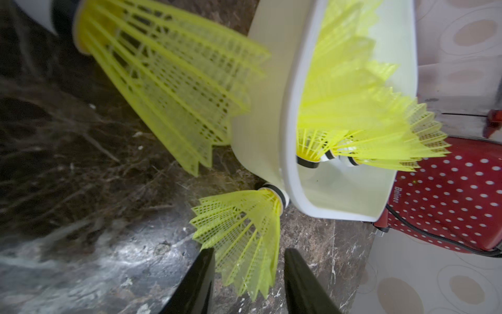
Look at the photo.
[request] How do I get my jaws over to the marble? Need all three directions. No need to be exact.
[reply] 76mm to the left, then 8mm up, then 3mm back.
